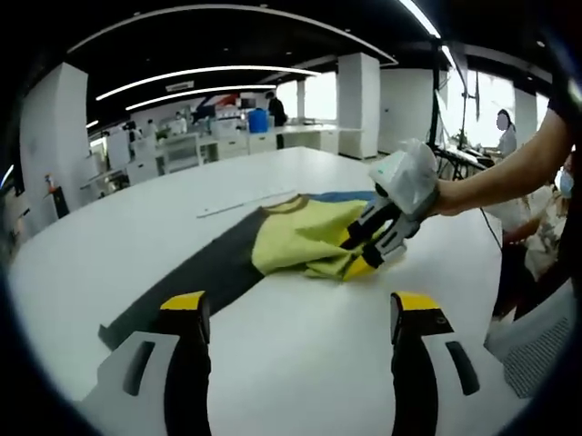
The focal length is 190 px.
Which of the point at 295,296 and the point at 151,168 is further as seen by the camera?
the point at 151,168

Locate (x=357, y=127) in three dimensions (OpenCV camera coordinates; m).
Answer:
(1.363, -1.997, 4.026)

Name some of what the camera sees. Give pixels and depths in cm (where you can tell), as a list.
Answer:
- yellow garment [296,238]: 32.2 cm
- thin pale strip [245,202]: 50.1 cm
- mesh chair [545,356]
- long dark template strip [196,277]: 26.5 cm

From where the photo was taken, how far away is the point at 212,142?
6.721ft

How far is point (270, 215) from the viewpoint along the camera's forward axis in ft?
1.41

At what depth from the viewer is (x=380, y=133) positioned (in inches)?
184.29

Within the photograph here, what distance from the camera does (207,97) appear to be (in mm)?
5298

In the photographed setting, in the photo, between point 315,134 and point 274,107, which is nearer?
point 315,134

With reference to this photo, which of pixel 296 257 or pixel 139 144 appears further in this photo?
pixel 139 144

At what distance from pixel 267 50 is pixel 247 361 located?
5.29 m

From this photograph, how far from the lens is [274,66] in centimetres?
426.9

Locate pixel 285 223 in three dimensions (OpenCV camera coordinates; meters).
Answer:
(-0.028, 0.021, 0.393)

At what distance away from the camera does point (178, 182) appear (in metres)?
0.69

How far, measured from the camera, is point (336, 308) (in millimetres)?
225

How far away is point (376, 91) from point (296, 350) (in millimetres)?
5162

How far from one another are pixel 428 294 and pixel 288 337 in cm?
21.0

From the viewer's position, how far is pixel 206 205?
0.49m

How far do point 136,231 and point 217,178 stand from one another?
15.15 inches
